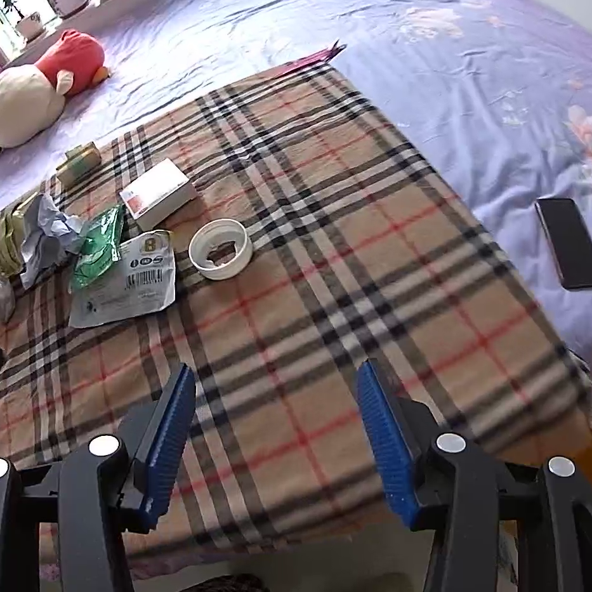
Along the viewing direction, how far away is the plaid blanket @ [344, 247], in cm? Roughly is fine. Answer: 23 cm.
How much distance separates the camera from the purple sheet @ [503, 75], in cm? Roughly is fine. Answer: 65 cm.
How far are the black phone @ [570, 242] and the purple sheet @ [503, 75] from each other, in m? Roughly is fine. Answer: 0.44 m.
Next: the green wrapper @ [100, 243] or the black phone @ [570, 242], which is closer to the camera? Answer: The green wrapper.
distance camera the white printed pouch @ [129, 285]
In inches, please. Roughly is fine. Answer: 9 in.
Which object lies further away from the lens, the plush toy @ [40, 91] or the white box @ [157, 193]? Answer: The plush toy.
